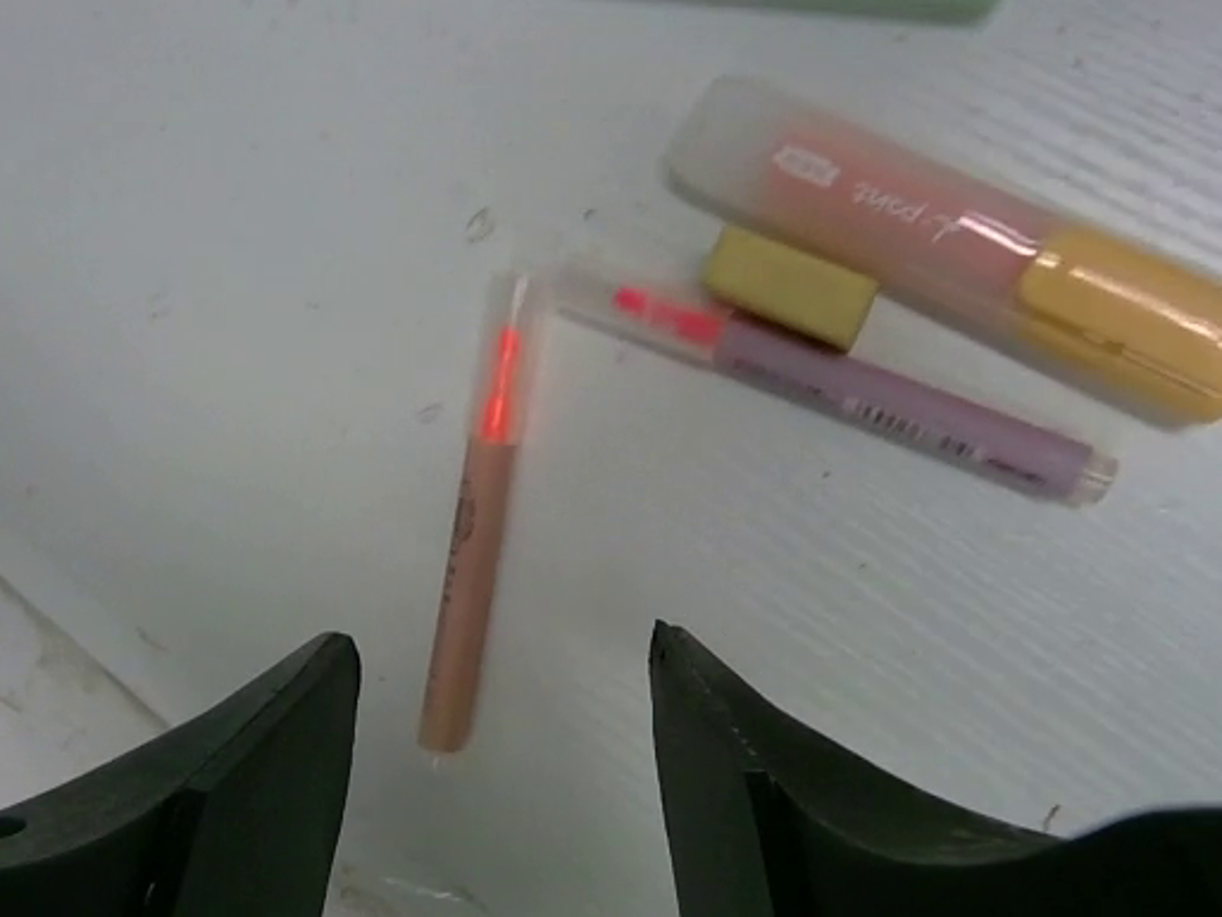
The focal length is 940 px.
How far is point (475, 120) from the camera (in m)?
0.220
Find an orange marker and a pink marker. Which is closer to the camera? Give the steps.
Orange marker: at (496, 415), depth ≈ 22.1 cm
Pink marker: at (908, 413), depth ≈ 18.7 cm
Depths: 18.7 < 22.1
Closer to the camera: pink marker
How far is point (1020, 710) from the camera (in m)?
0.192
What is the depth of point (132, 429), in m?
0.257
